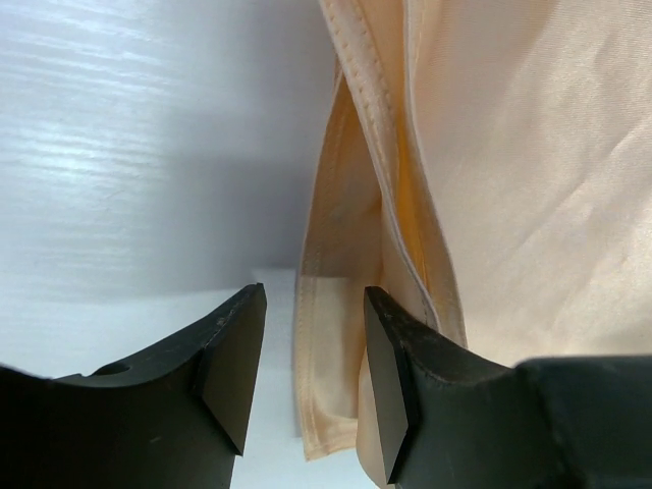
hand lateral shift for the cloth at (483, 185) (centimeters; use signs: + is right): 6.5
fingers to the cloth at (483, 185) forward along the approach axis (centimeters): 3.3
